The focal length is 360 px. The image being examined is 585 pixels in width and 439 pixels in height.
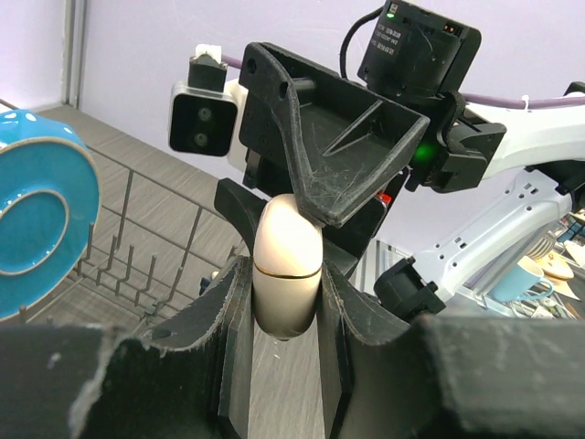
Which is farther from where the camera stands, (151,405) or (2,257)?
(2,257)

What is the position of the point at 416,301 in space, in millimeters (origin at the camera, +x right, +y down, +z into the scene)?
(158, 102, 459)

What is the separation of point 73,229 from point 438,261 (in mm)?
426

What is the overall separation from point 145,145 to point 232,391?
76.5 centimetres

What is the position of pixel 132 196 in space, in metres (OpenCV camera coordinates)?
(-0.276, -0.043, 0.612)

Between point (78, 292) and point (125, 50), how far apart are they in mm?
544

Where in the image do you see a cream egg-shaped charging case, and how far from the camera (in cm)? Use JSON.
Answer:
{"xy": [287, 265], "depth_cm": 10.9}

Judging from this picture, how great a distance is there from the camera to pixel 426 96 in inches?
9.19

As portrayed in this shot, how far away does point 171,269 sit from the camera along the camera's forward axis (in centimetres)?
51.8

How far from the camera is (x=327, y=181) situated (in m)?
0.126

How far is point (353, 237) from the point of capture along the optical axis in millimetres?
201

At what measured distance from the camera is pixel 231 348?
0.258 ft

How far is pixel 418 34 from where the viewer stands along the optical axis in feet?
0.699

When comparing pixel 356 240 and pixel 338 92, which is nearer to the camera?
pixel 338 92

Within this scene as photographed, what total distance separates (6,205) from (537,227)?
0.541 m

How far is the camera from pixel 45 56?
700mm

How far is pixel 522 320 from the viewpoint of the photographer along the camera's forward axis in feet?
0.115

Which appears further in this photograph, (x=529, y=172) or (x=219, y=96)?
(x=529, y=172)
